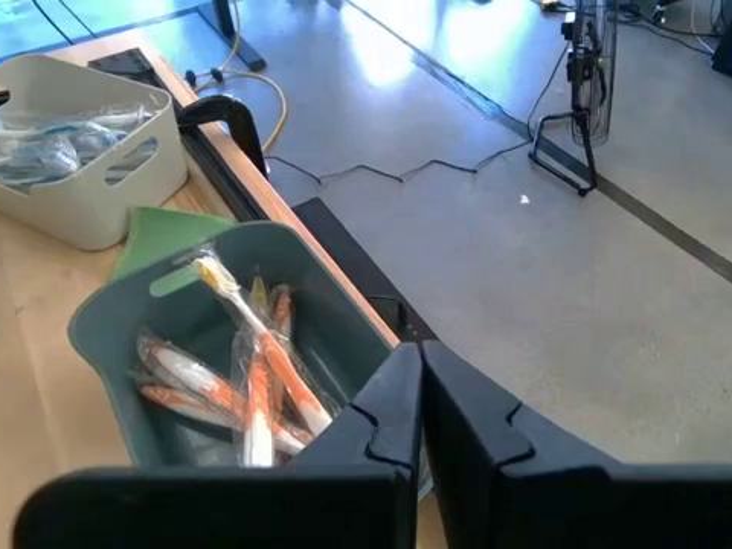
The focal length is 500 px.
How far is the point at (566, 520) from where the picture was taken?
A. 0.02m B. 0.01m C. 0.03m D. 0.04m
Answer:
D
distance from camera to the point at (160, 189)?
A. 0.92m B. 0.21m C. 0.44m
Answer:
C
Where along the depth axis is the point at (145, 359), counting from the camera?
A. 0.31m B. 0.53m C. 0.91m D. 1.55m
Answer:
A
